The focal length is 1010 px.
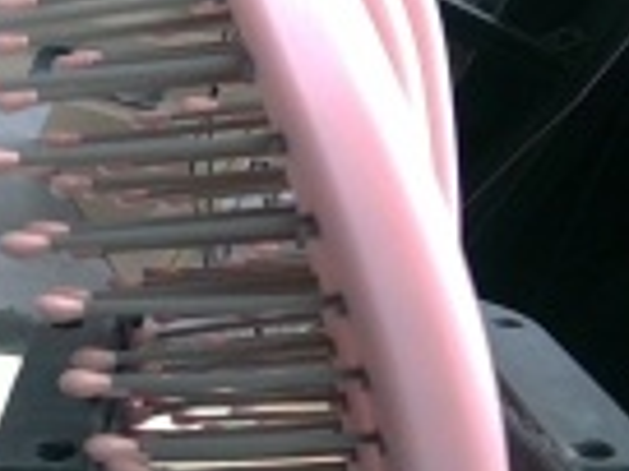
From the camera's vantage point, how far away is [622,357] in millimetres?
1495

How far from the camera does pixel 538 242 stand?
4.914 ft

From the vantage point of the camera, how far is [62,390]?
9.1 centimetres

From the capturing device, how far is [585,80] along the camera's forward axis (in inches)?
54.43

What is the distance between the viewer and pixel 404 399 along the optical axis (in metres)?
0.080

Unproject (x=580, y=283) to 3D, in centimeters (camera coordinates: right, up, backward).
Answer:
(38.7, -7.6, -155.9)

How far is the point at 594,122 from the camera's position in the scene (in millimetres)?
1416

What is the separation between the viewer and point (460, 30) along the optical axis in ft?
4.341

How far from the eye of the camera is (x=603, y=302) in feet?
5.079

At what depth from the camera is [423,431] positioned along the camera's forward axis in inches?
3.12
